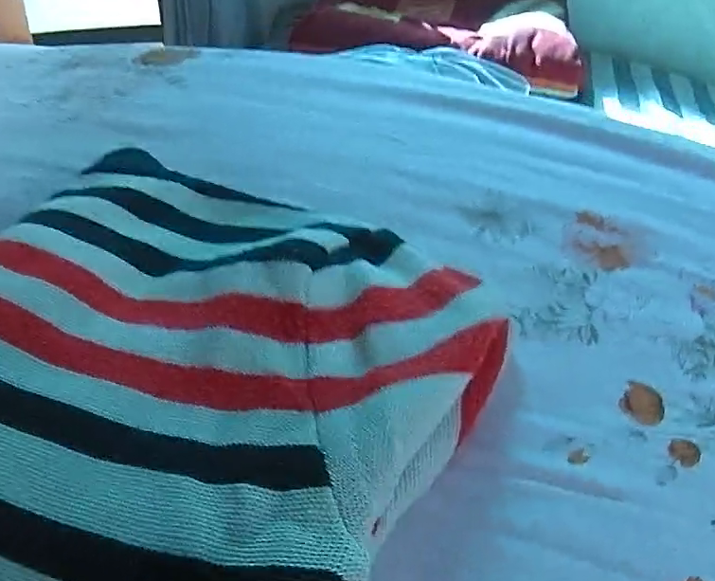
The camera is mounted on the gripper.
Tell me how far into the scene pixel (x=293, y=463) sits, measured from the camera. 204 millimetres.
Can you tell how much farther the camera is from pixel (x=82, y=19) than from pixel (x=232, y=270)? 2836 millimetres.
Tell me whether pixel (x=149, y=166) is closer to the camera than pixel (x=498, y=407). No.
What is the distance between the camera and pixel (x=507, y=502)? 252 millimetres.
What's the depth to pixel (x=411, y=354)? 255 millimetres.
Kindly provide the distance between pixel (x=232, y=270) and pixel (x=82, y=19). 3385 millimetres.
How far is pixel (x=293, y=463) located from pixel (x=411, y=354)? 70 millimetres.
